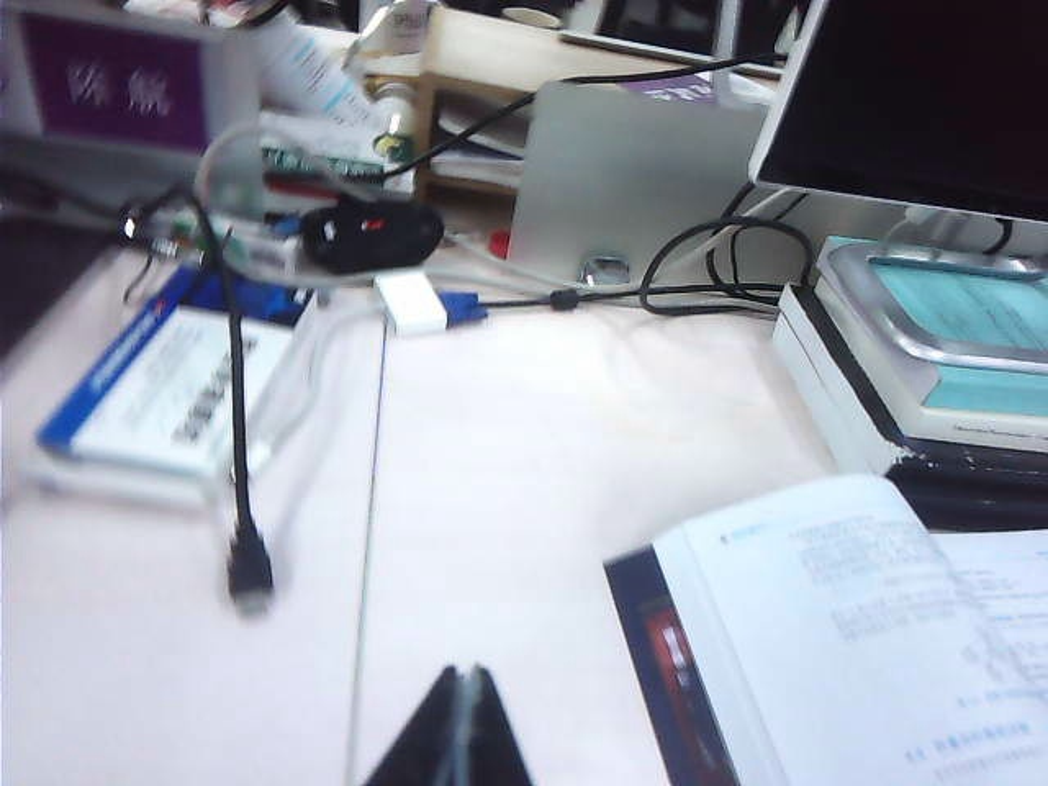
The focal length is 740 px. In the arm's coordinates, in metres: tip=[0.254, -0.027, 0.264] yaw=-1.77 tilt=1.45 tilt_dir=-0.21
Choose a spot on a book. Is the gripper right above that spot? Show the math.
Book: at (835, 641)
Spot straight below the gripper: below the image
Offset right in the image ≈ 0.174 m
Offset up in the image ≈ 0.165 m
Image right, in the arm's axes = (cos(yaw), sin(yaw)) = (cos(-1.77), sin(-1.77)) = (-0.198, -0.980)
Image up, in the arm's axes = (-sin(yaw), cos(yaw)) = (0.980, -0.198)
Move = offset right × image right + offset up × image up = 0.174 × (-0.198, -0.980) + 0.165 × (0.980, -0.198) = (0.127, -0.203) m
Target = tip + move = (0.254, -0.027) + (0.127, -0.203) = (0.381, -0.230) m
Length of the move = √(0.127² + (-0.203)²) = 0.239 m
Lined up (within 0.02 m)? 0.239 ≥ 0.02, so no
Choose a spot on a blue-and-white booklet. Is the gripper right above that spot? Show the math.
Blue-and-white booklet: at (166, 385)
Spot straight below the gripper: below the image
Offset right in the image ≈ -0.192 m
Offset up in the image ≈ 0.305 m
Image right, in the arm's axes = (cos(yaw), sin(yaw)) = (cos(-1.77), sin(-1.77)) = (-0.198, -0.980)
Image up, in the arm's axes = (-sin(yaw), cos(yaw)) = (0.980, -0.198)
Move = offset right × image right + offset up × image up = -0.192 × (-0.198, -0.980) + 0.305 × (0.980, -0.198) = (0.337, 0.128) m
Target = tip + move = (0.254, -0.027) + (0.337, 0.128) = (0.591, 0.101) m
Length of the move = √(0.337² + 0.128²) = 0.360 m
Lined up (within 0.02 m)? 0.360 ≥ 0.02, so no
